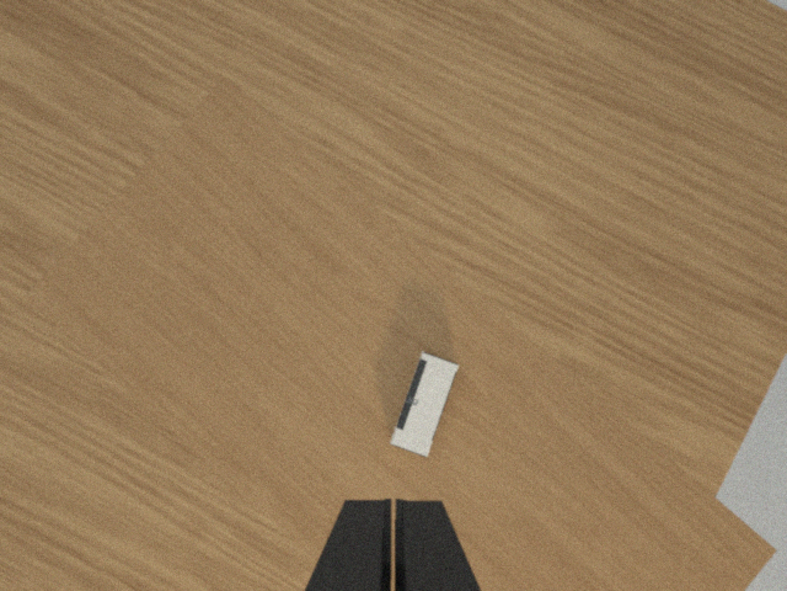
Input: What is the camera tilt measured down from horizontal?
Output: around 86°
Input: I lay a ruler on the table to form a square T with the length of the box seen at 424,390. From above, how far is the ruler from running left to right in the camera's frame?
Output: around 22°
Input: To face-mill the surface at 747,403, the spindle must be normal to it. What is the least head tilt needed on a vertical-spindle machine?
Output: around 0°
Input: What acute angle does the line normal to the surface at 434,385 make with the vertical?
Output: around 0°
